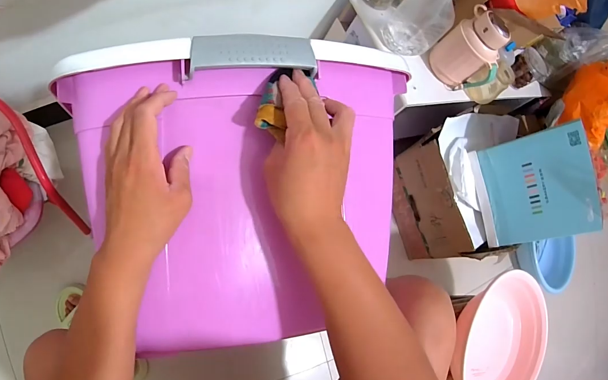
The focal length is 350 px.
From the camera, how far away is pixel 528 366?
0.672 m

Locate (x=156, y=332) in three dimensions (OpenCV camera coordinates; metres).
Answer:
(-0.145, 0.144, 0.310)

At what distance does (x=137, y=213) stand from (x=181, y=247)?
7.7cm

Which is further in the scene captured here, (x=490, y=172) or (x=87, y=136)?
(x=490, y=172)

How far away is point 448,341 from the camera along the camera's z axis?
398mm

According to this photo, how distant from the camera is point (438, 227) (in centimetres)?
83.9

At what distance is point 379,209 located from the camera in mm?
405

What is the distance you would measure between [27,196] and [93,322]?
46.9 cm

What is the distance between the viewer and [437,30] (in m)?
0.618

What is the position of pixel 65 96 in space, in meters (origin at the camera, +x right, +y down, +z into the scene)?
(-0.224, -0.099, 0.274)

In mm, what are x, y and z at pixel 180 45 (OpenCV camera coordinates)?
(-105, -134, 283)

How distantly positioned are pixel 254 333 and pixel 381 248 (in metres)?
0.178

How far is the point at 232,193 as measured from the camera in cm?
32.5

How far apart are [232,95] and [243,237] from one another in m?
0.137

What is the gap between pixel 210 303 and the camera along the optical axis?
31.9 centimetres

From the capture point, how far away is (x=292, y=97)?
0.301 meters

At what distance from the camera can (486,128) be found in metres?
0.986

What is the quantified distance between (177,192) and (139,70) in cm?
13.2

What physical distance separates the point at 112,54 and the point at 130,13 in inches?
14.55
